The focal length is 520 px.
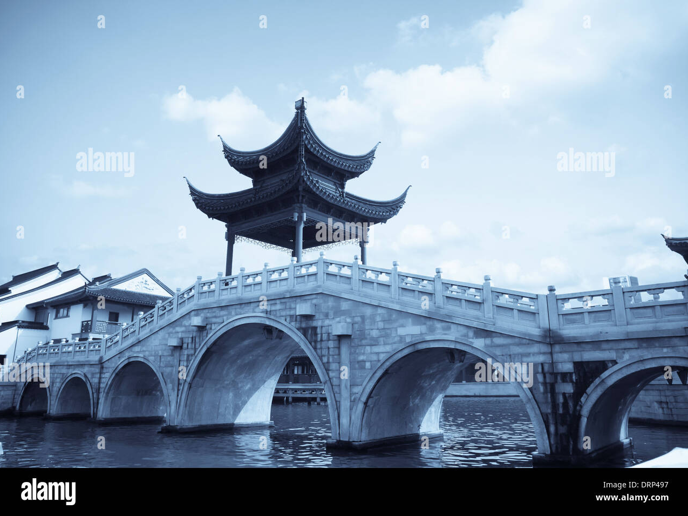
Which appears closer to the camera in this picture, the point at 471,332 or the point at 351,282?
the point at 471,332

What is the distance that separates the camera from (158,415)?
85.0 ft

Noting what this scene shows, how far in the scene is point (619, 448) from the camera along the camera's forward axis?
13052 mm

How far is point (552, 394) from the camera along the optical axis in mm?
11290

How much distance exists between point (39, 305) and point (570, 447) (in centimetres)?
3712

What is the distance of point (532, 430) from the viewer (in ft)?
63.8

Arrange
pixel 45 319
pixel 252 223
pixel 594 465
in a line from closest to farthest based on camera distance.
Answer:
pixel 594 465 < pixel 252 223 < pixel 45 319

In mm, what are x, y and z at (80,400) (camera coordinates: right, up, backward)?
(-13749, -7451, -26943)

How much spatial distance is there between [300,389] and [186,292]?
21.9 m

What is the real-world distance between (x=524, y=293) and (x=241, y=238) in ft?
44.4

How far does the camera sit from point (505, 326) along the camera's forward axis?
1210 cm

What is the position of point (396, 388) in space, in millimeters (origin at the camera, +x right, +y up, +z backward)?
(1541, -3838, -15185)

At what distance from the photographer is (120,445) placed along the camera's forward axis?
16543 mm

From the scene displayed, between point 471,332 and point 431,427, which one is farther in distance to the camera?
point 431,427

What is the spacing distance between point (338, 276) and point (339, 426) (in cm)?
438

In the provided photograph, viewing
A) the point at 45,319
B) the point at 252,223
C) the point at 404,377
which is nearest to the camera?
the point at 404,377

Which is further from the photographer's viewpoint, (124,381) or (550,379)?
(124,381)

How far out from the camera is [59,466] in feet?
42.2

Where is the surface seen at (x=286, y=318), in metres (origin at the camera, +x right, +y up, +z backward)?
(-1.86, -1.95, -16.61)

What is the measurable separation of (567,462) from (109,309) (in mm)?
29828

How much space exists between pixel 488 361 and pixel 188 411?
12.1 m

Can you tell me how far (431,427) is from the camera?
17449mm

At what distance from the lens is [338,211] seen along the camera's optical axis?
20.9m
